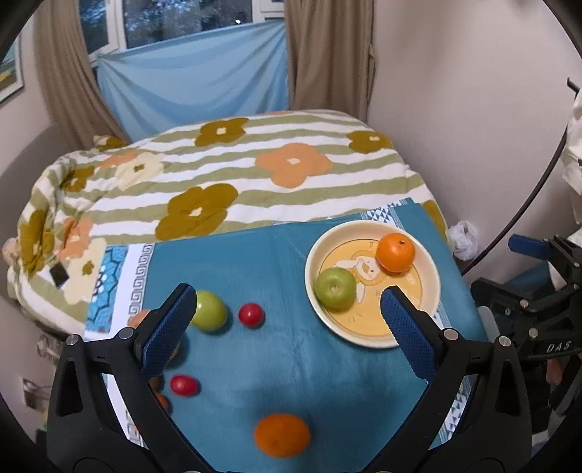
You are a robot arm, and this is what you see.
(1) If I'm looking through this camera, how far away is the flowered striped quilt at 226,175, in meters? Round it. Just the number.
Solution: 0.78
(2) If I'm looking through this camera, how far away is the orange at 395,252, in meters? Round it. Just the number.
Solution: 0.29
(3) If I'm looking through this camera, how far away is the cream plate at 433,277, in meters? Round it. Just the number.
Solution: 0.27
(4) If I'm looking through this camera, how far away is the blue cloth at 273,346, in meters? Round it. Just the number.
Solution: 0.25
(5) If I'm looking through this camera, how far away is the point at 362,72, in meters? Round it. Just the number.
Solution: 1.09
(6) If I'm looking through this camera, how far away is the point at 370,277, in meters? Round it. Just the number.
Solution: 0.31
